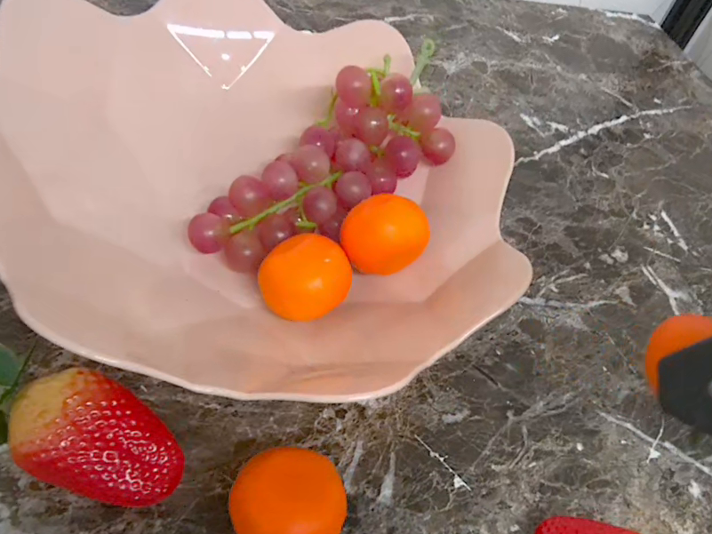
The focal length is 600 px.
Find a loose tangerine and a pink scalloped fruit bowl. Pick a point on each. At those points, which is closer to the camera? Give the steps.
Loose tangerine: at (289, 506), depth ≈ 21.2 cm
Pink scalloped fruit bowl: at (102, 160), depth ≈ 28.7 cm
Compare the depths: 21.2 < 28.7
Answer: loose tangerine
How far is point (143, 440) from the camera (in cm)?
21.6
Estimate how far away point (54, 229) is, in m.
0.244
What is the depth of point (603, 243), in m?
0.420
